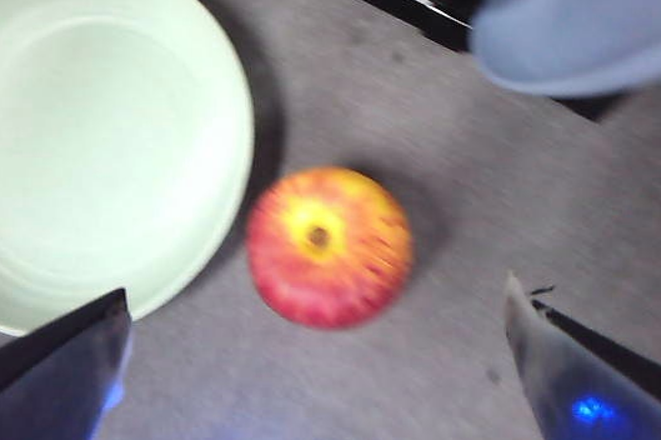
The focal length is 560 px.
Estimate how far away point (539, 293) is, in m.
0.275
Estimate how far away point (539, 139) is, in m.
0.287
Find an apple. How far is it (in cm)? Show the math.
Location: (328, 234)
Opposite edges: (248, 248), (411, 248)
Size in pixels = 411 - 248 = 163 px
Physical size ~ 6.9 cm
Distance from the camera = focal length * physical size / size in pixels = 560 * 6.9 / 163 = 23.7 cm
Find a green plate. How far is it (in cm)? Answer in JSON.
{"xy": [85, 123], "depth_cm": 31.7}
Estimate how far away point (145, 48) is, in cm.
31.6
